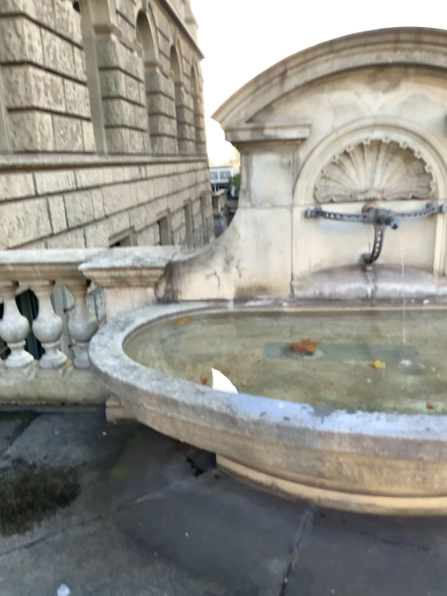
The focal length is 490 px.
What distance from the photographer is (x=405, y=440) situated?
5.04 feet

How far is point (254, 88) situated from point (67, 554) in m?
2.37

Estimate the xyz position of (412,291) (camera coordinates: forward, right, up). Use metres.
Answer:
(2.83, 1.10, 0.00)

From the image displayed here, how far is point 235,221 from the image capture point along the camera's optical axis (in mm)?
2836

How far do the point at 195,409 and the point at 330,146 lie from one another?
1703 millimetres

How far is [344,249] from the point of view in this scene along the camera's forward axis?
116 inches

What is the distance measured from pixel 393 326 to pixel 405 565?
4.38 ft

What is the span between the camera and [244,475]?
2529 millimetres

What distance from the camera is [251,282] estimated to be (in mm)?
2947

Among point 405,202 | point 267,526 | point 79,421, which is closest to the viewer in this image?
point 267,526

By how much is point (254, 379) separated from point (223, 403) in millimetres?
1110

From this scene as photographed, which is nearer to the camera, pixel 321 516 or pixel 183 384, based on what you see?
pixel 183 384

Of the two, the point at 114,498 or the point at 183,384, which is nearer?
the point at 183,384

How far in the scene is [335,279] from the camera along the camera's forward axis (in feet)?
9.60

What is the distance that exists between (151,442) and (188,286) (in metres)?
0.96

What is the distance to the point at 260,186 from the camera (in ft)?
9.16

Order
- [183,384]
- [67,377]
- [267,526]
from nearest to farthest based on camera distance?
[183,384] < [267,526] < [67,377]

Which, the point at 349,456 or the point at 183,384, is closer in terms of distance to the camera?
the point at 349,456

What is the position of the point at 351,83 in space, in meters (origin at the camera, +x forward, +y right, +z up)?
(2.59, 0.68, 1.10)

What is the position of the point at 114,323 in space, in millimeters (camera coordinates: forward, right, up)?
(2662, -592, -176)

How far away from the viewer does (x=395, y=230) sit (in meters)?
2.89

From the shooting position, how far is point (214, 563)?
2027 mm

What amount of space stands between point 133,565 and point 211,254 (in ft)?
5.53
